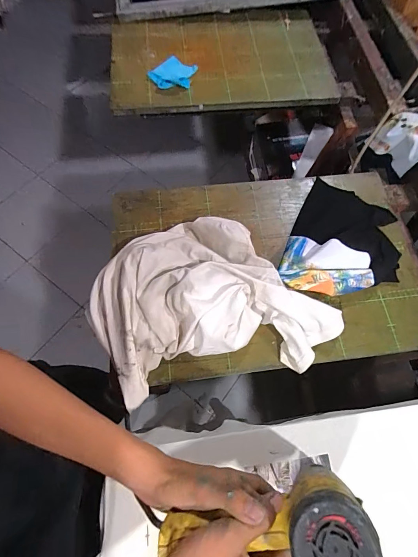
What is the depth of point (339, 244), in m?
0.580
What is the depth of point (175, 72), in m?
0.776
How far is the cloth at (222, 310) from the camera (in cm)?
50.7
